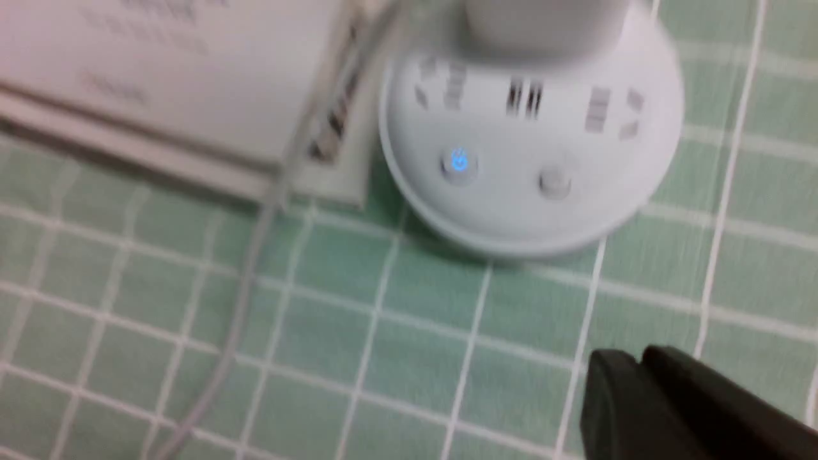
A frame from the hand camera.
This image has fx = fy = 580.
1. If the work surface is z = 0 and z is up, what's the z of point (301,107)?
37 millimeters
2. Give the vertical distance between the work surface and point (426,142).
31 millimeters
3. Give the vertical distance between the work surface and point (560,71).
32 millimeters
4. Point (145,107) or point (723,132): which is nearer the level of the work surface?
point (723,132)
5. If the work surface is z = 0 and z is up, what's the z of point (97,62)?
37 millimeters
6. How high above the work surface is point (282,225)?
0 millimeters
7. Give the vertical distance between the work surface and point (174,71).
37 millimeters
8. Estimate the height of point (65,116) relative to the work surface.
27 millimeters
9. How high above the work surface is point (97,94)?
36 millimeters
